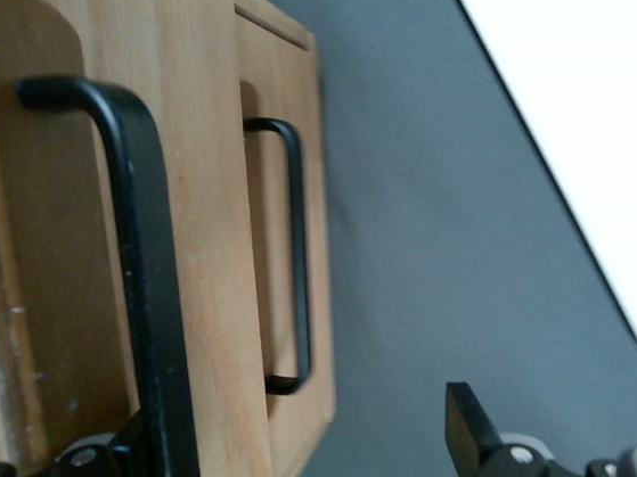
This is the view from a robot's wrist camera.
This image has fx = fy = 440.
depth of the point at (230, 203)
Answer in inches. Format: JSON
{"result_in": 7.6}
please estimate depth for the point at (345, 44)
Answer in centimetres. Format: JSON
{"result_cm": 35.7}
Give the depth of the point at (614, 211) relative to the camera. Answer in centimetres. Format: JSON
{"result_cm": 30.5}
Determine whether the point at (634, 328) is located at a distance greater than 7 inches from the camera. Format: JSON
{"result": true}
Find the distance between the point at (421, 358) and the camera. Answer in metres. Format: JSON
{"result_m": 0.382}
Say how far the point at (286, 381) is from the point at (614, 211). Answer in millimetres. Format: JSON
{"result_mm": 261}
